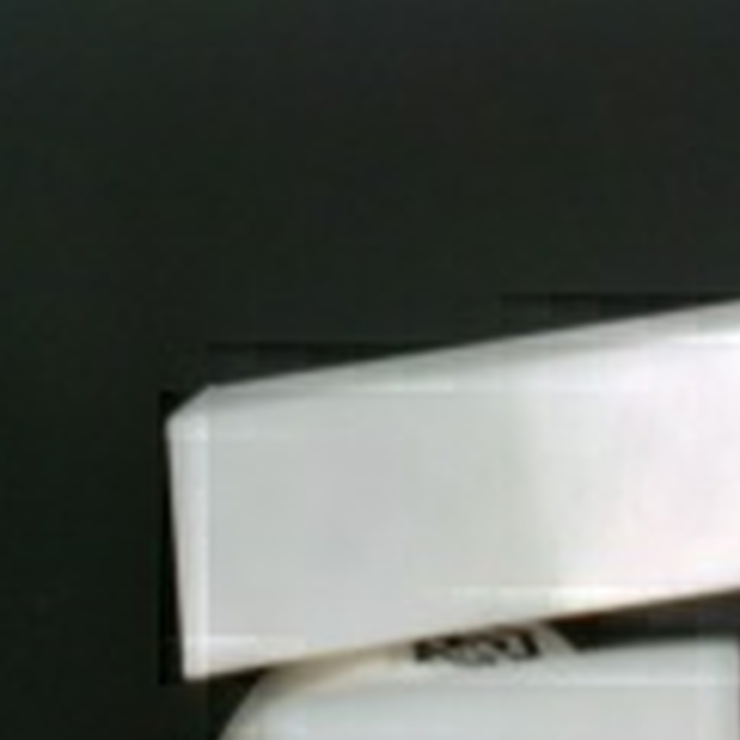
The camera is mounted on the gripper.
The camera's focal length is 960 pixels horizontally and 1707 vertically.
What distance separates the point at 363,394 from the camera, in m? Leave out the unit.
0.129
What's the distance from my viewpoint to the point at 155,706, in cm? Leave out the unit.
16.3
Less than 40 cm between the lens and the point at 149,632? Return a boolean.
true
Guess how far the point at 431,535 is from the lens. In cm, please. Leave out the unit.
13.0
